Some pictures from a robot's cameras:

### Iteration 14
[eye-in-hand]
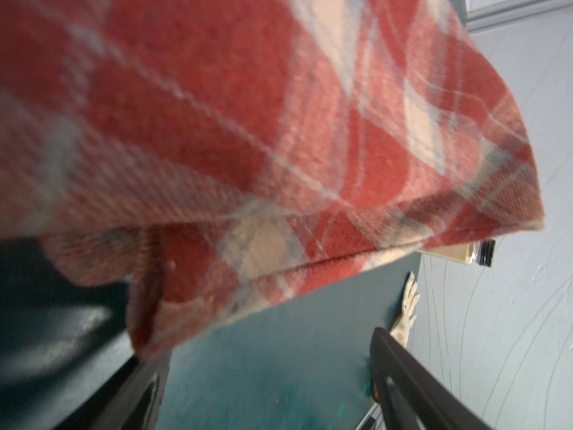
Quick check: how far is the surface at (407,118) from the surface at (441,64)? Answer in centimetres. 5.6 cm.

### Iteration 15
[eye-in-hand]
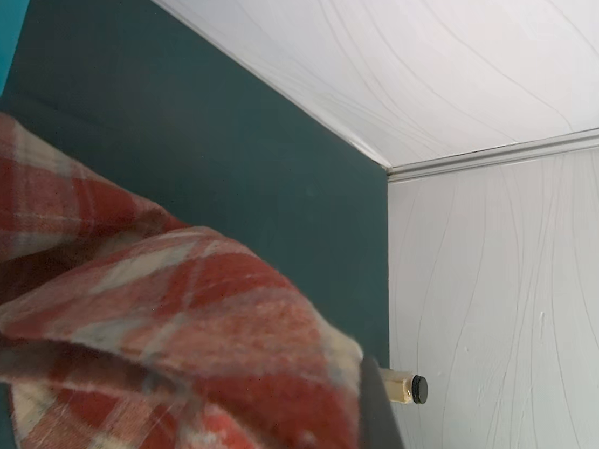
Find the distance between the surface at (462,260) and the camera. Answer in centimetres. 78.0 cm.
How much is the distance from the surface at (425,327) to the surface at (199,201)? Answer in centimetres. 58.4 cm.
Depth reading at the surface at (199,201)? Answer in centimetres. 46.4 cm.
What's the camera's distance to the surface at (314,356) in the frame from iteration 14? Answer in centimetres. 22.8 cm.
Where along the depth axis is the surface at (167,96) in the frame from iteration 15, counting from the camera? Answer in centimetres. 43.9 cm.
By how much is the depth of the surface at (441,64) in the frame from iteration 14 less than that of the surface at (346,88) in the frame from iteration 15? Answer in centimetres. 44.4 cm.
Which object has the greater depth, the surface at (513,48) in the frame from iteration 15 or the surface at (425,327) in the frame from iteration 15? The surface at (425,327) in the frame from iteration 15.
